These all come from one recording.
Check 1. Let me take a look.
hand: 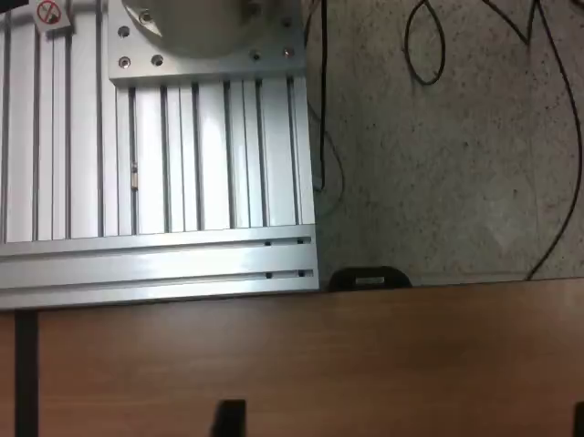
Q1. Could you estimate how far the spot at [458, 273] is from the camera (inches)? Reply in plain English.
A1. Roughly 46.4 in.

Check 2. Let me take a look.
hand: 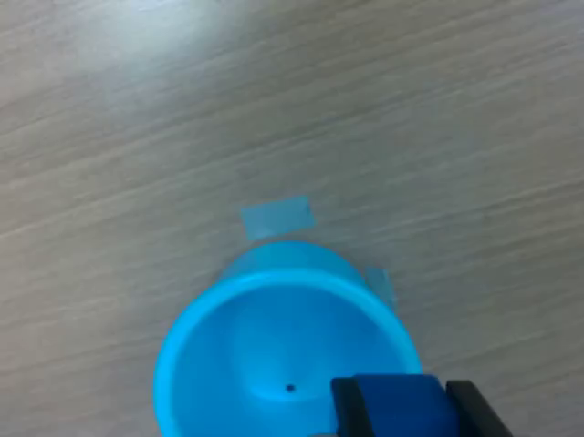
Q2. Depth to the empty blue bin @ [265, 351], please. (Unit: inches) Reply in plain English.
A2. The empty blue bin @ [265, 351] sits about 10.9 in away.

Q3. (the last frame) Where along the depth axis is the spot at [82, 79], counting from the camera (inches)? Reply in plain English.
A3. 10.1 in.

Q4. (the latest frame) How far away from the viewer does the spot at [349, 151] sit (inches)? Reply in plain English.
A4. Close to 10.3 in.

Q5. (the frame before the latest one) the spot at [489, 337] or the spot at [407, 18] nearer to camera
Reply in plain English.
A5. The spot at [489, 337], I think.

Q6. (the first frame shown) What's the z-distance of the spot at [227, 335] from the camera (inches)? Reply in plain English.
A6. It's about 21.8 in away.

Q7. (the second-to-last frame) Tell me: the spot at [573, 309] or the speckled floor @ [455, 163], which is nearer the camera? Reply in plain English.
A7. Should be the spot at [573, 309].

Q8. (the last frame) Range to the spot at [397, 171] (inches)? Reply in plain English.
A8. Around 10.4 in.

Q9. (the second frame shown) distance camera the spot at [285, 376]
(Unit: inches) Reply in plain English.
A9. 11.0 in from the camera.

